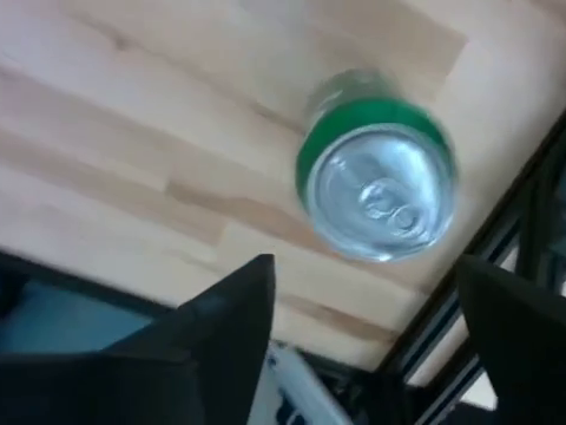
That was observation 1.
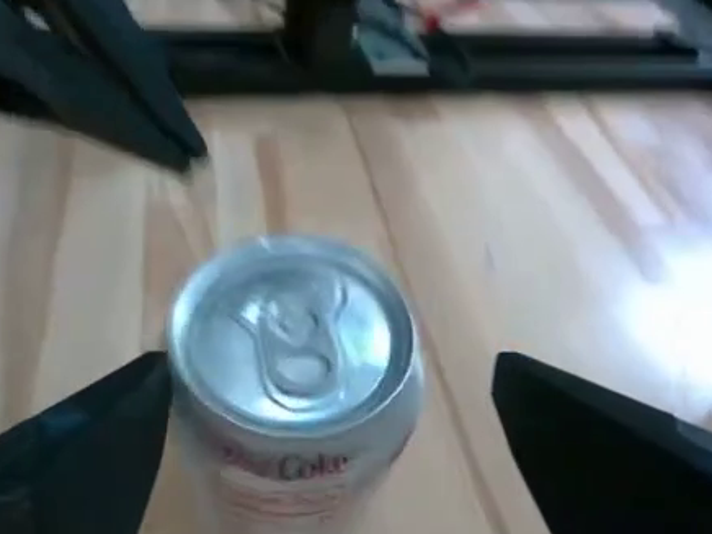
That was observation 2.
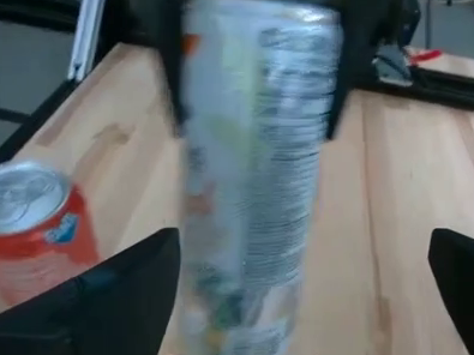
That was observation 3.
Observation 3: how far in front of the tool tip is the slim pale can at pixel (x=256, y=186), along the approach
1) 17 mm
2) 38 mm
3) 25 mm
2
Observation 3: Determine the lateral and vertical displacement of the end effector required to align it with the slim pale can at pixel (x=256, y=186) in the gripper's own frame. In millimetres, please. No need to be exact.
Left: 19 mm; up: 4 mm
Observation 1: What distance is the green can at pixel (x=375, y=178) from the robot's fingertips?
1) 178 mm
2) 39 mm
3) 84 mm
2
